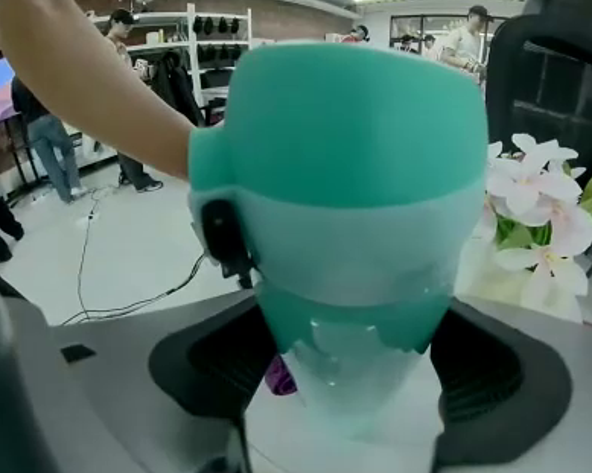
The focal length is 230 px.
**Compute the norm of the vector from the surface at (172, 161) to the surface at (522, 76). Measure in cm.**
52.6 cm

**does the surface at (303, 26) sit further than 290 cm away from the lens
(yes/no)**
yes

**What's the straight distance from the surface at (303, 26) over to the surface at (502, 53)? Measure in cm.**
589.2 cm

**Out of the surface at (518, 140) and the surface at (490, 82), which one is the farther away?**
the surface at (490, 82)

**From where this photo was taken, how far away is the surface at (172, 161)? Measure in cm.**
22.3 cm

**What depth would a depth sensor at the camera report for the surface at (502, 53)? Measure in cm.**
19.0 cm

